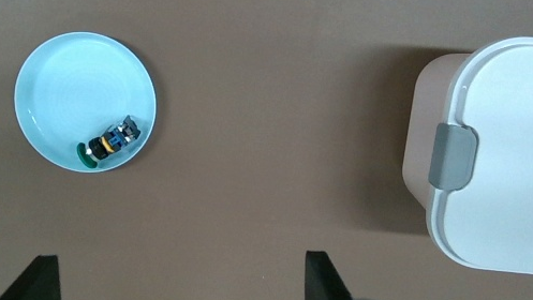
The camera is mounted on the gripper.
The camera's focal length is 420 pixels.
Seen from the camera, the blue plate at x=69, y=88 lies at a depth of 22 inches.
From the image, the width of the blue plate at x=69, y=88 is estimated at 7 inches.
